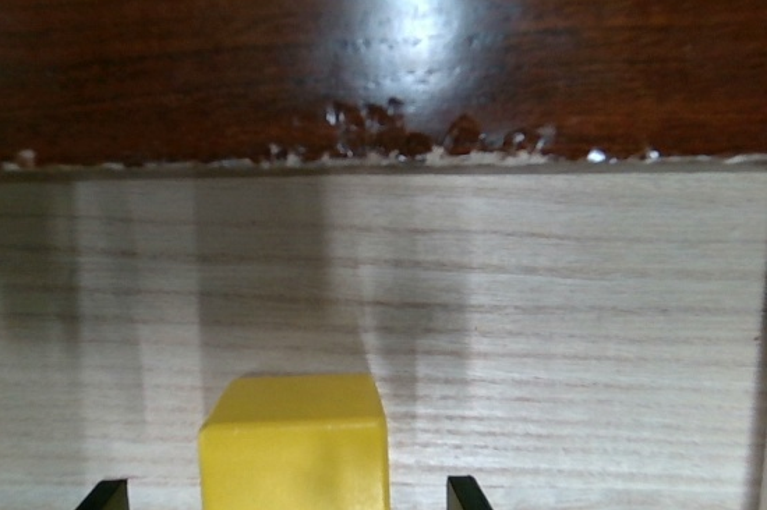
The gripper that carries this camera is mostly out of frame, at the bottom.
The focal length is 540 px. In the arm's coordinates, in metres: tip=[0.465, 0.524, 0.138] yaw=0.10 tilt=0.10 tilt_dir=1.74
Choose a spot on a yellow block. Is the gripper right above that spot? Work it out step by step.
Yellow block: pixel (294, 456)
Where the gripper would land: (288, 486)
Offset right in the image: about 0.004 m
Offset up in the image: about 0.018 m
Image right, in the arm's axes = (cos(yaw), sin(yaw)) = (cos(0.10), sin(0.10)) = (0.995, 0.100)
Image up, in the arm's axes = (-sin(yaw), cos(yaw)) = (-0.100, 0.995)
Move = offset right * image right + offset up * image up = 0.004 * (0.995, 0.100) + 0.018 * (-0.100, 0.995) = (0.002, 0.018) m
Target = tip + move = (0.465, 0.524) + (0.002, 0.018) = (0.467, 0.542) m
Length of the move = sqrt(0.002^2 + 0.018^2) = 0.018 m
Lined up (within 0.02 m)? 0.018 < 0.02, so yes
